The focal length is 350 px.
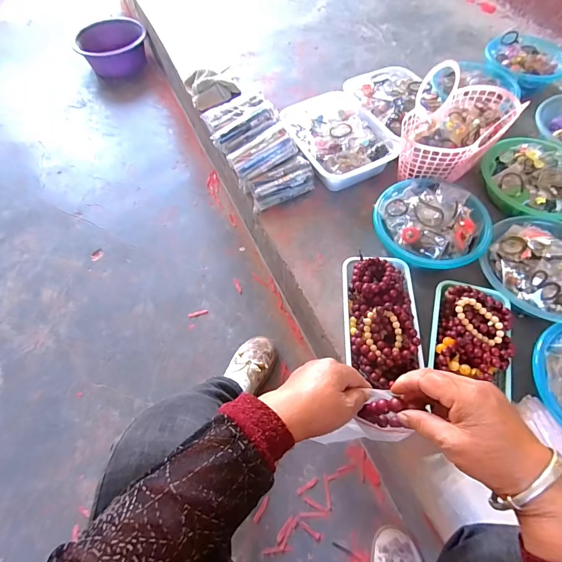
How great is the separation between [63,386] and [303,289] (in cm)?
60.8

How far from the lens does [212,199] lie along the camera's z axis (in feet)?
3.570

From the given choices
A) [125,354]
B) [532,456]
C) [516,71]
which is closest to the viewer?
[532,456]

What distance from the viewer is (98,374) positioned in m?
0.839

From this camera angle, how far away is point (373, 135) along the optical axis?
2.806 feet

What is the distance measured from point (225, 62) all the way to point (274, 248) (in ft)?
2.478

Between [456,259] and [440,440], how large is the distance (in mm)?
482

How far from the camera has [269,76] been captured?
1093 mm

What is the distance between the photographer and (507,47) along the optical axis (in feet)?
3.433

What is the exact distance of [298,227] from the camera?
816 mm

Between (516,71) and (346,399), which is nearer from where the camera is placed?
(346,399)

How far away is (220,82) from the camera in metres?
1.040

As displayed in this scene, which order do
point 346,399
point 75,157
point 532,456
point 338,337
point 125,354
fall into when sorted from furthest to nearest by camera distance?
point 75,157, point 125,354, point 338,337, point 346,399, point 532,456

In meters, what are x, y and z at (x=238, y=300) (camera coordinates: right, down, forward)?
(-0.113, 0.051, 0.923)

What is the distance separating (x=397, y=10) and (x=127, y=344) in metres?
1.511

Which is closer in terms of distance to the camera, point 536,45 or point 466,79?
point 466,79

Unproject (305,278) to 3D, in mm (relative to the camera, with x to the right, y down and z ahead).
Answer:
(52, -5, 739)

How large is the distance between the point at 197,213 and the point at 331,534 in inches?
33.99

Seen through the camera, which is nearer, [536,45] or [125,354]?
[125,354]

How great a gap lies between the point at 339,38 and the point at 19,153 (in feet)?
3.821

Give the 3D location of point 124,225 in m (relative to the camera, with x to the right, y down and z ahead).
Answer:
(-0.464, -0.166, 1.042)

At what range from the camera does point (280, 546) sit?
0.668 meters

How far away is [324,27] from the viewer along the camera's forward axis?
49.45 inches
